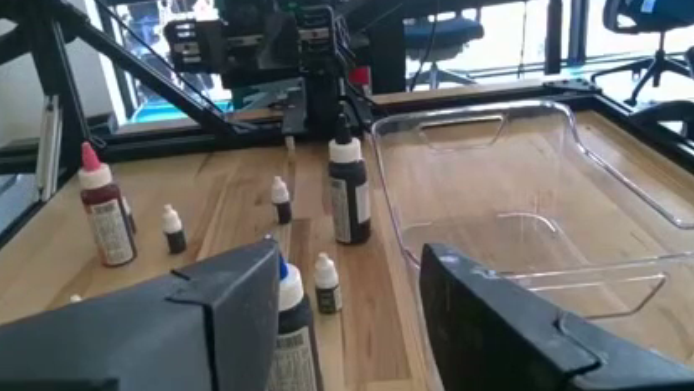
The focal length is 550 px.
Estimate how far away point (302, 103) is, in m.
0.825
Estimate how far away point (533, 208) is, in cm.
52.4
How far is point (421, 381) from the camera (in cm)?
34.6
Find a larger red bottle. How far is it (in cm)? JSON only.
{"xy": [103, 200], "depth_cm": 49.2}
